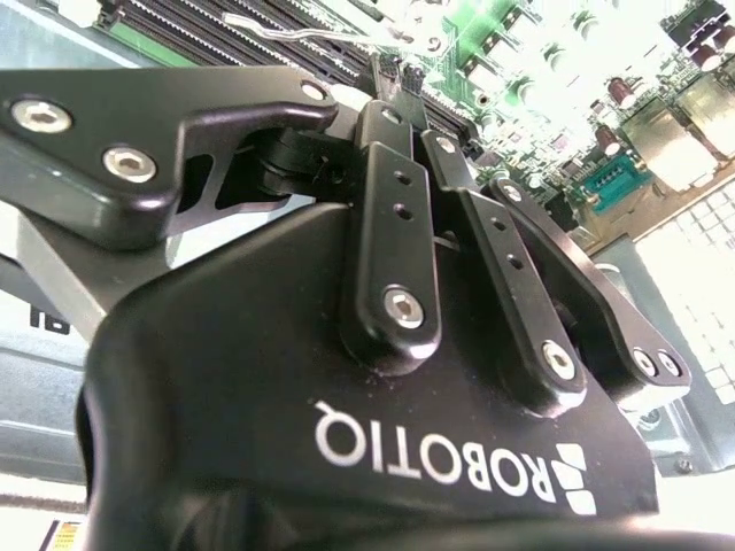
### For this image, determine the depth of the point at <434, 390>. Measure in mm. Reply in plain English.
The scene depth at the point at <434, 390> is 73 millimeters.

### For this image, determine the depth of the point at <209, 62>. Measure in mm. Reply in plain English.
The scene depth at the point at <209, 62> is 170 millimeters.

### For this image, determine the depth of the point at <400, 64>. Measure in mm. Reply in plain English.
The scene depth at the point at <400, 64> is 163 millimeters.

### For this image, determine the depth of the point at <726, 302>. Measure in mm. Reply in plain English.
The scene depth at the point at <726, 302> is 162 millimeters.

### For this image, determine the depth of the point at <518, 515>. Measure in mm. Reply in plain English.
The scene depth at the point at <518, 515> is 64 millimeters.

